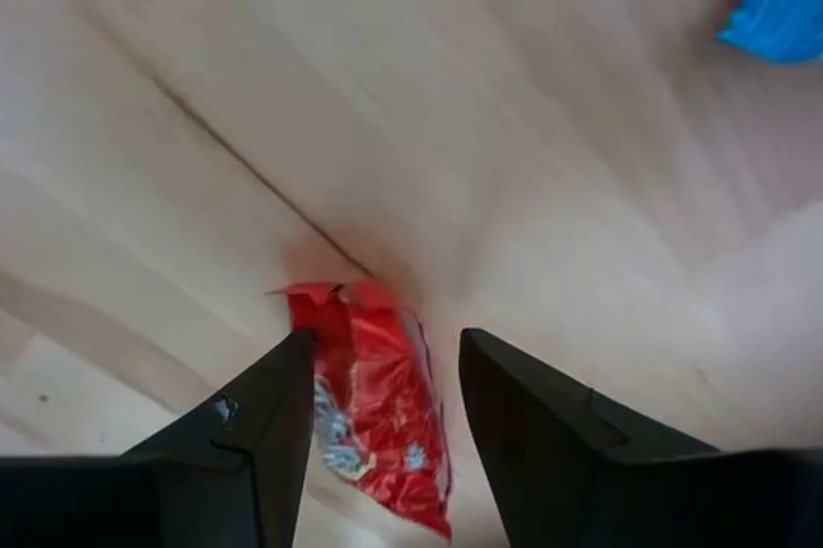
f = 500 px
- What translation, sideways and vertical only, points the jaws at the red candy at (378, 399)? Reply in plain English.
- The move is 0.5 cm to the left and 0.8 cm down.
